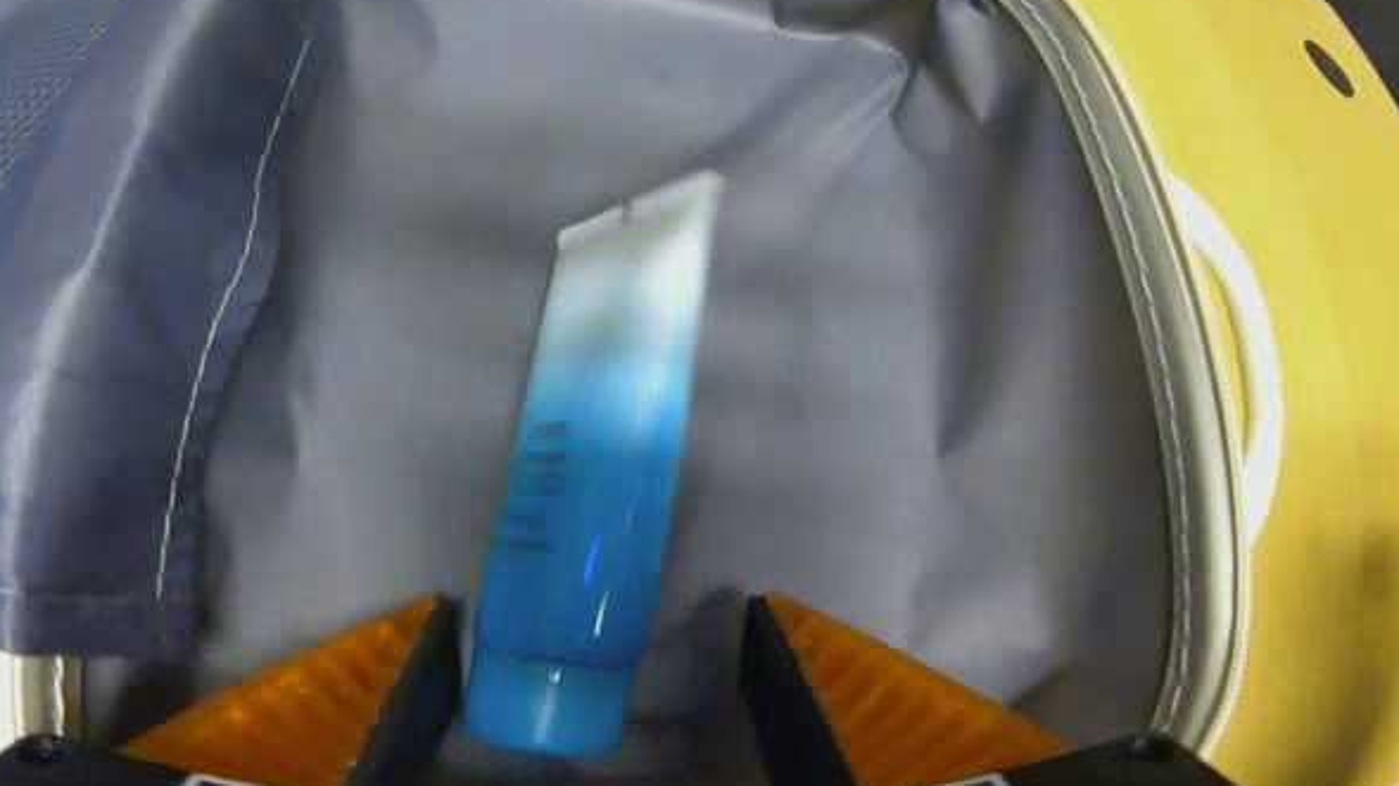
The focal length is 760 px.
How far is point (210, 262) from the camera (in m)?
0.121
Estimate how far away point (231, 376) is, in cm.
13.6
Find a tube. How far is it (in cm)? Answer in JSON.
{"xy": [575, 563], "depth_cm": 12.3}
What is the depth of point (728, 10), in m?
0.220
